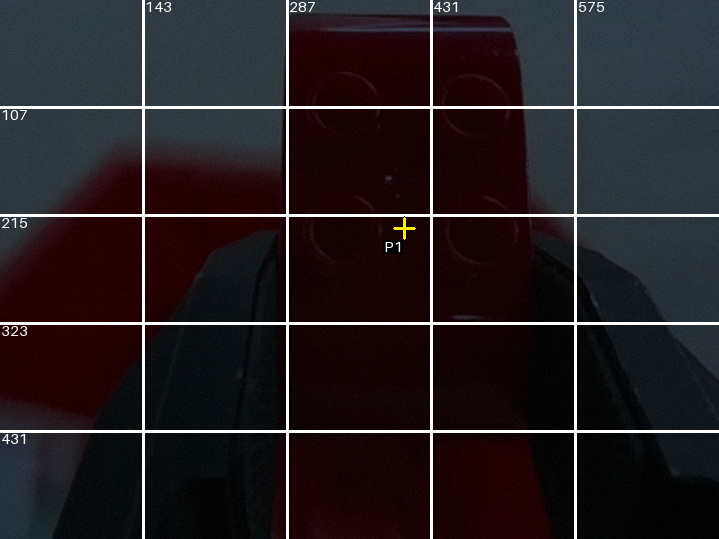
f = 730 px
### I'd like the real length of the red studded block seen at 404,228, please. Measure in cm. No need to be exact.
The longest measurement of the red studded block seen at 404,228 is around 5 cm.

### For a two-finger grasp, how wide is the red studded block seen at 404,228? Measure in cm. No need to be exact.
A gripper closing on the red studded block seen at 404,228 needs an opening of about 3 cm.

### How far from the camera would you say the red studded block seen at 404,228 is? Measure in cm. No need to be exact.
Relative to the camera, the red studded block seen at 404,228 sits at a depth of 9 cm.

